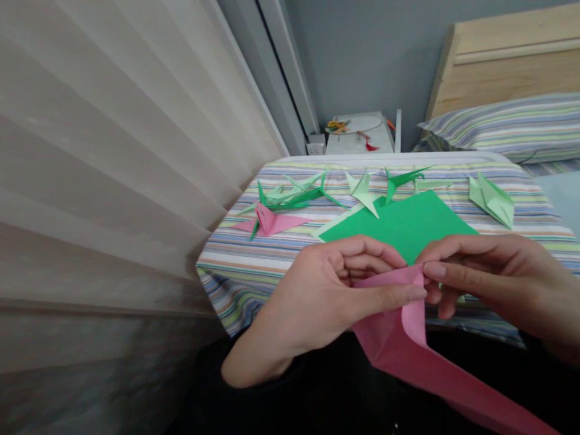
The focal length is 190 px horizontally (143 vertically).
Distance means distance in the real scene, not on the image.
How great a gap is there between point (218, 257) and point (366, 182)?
26.2cm

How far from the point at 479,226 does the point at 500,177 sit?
0.15m

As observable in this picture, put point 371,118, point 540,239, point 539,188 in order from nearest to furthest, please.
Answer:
point 540,239
point 539,188
point 371,118

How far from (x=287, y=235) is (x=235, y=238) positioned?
0.08 meters

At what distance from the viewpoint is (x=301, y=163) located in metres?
0.42

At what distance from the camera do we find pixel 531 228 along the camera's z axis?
174mm

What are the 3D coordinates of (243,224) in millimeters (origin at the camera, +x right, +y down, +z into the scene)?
(-70, 14, 341)

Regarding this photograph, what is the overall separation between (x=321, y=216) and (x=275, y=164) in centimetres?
23.2

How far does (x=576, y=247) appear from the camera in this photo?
0.473 feet

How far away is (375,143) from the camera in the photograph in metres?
0.63

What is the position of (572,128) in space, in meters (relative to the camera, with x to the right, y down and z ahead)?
(0.796, -0.347, 0.366)

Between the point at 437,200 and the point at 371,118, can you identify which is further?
the point at 371,118

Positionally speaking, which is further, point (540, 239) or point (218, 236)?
point (218, 236)

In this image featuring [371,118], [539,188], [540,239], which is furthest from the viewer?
[371,118]

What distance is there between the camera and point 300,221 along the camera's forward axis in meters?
0.30

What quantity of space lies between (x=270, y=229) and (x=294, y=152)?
560 mm

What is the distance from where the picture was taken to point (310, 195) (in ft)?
1.04

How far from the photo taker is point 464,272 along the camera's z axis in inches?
3.95

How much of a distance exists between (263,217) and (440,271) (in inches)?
9.34

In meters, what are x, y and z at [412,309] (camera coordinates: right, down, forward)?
(0.085, 0.087, 0.117)

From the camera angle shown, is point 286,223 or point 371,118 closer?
point 286,223

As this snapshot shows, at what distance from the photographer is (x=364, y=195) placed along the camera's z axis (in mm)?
285

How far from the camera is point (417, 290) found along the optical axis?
0.11 meters
